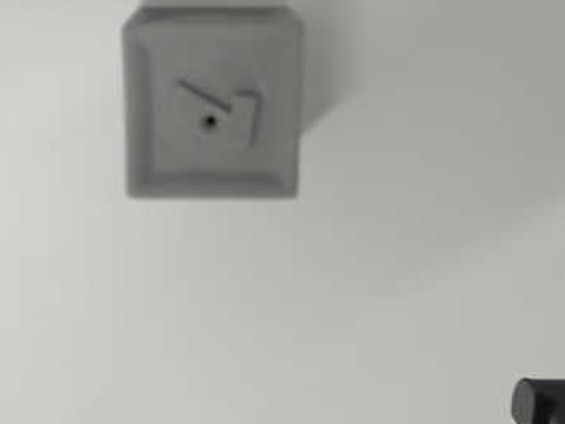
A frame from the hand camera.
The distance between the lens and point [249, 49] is 243 mm.
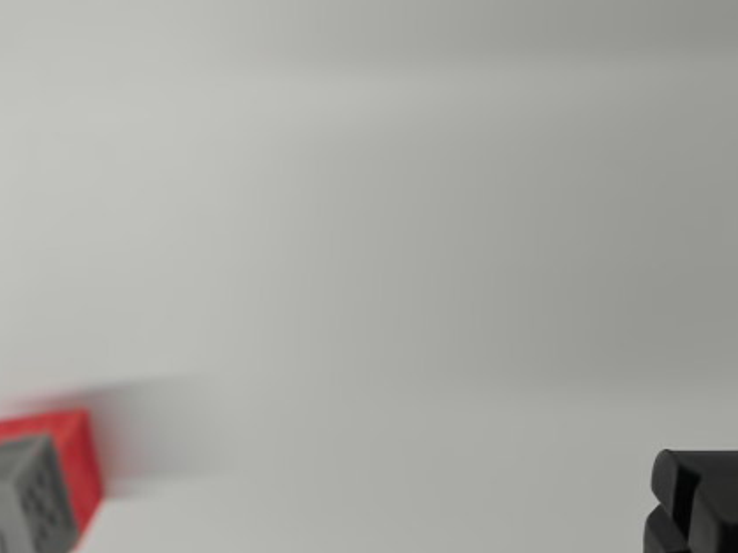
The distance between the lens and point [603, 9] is 437 mm.
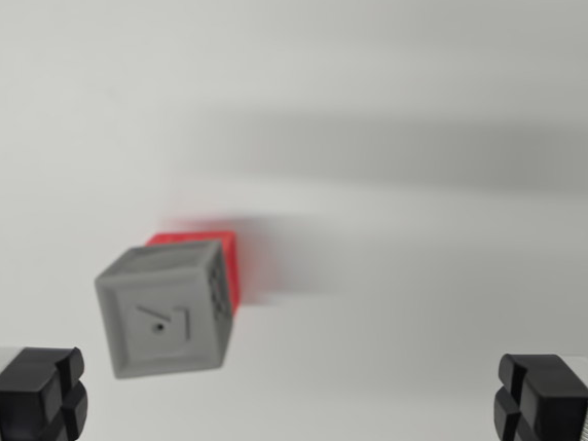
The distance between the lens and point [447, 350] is 370 mm.
